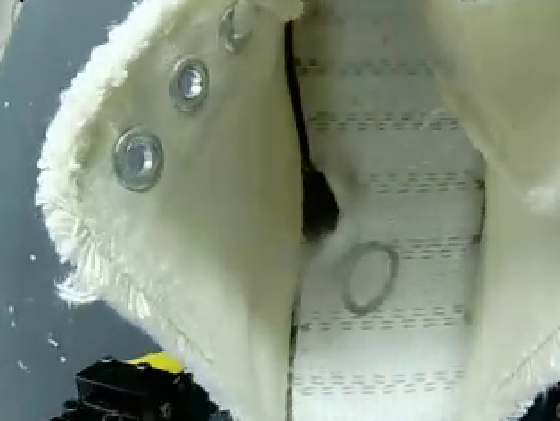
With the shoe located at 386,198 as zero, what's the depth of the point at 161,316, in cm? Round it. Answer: Around -7 cm.
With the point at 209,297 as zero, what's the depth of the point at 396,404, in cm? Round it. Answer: Around 4 cm.
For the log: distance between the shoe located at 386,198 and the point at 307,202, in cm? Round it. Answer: Around 3 cm.
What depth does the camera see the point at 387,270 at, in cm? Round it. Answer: Around 13 cm.
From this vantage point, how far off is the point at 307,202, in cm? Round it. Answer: Around 14 cm.
